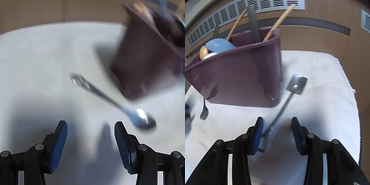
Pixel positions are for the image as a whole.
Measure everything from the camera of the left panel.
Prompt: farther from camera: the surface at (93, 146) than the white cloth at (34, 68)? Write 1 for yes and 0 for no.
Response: 0

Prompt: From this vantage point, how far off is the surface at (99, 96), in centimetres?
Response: 15.0 centimetres, roughly.

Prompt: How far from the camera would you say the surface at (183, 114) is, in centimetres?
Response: Approximately 16.1 centimetres.

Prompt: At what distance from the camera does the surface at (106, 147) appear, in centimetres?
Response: Somewhere near 12.1 centimetres.

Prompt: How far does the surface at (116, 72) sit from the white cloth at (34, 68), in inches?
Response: 4.6 inches or so.

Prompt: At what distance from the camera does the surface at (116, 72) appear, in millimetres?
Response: 177 millimetres from the camera.

